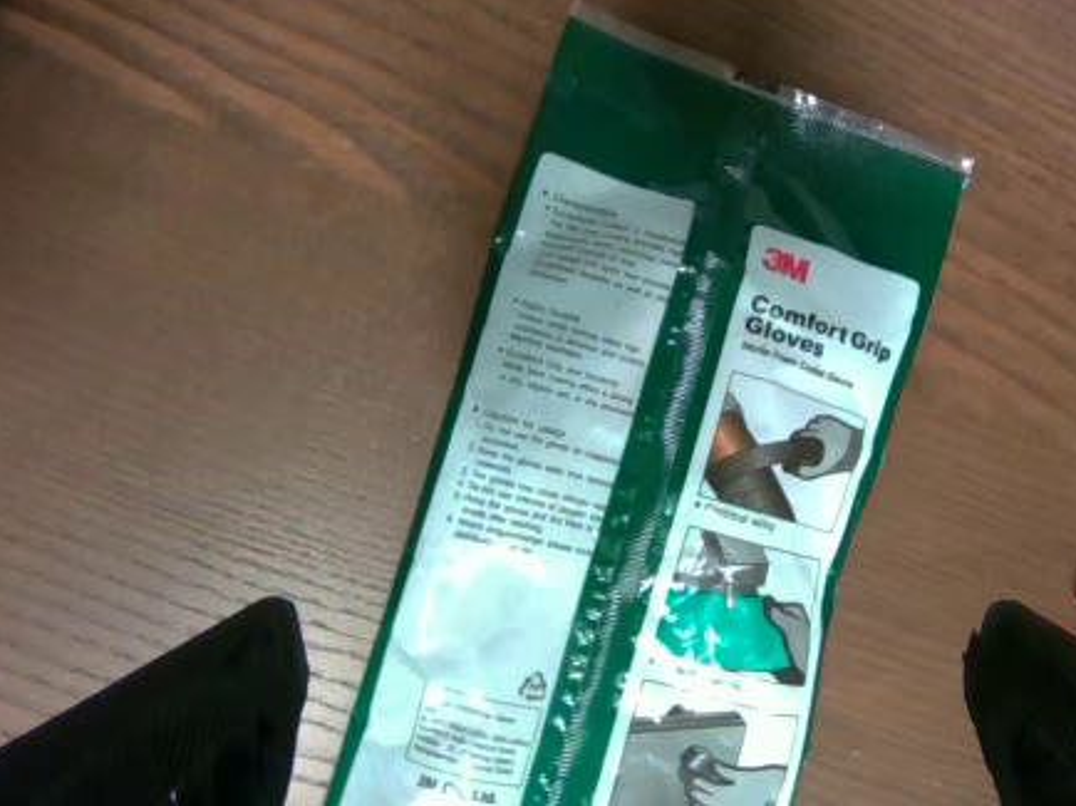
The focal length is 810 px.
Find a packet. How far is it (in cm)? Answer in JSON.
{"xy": [720, 239], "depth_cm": 25.0}
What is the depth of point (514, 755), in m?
0.230
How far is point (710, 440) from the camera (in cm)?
24.2
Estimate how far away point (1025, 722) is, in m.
0.081
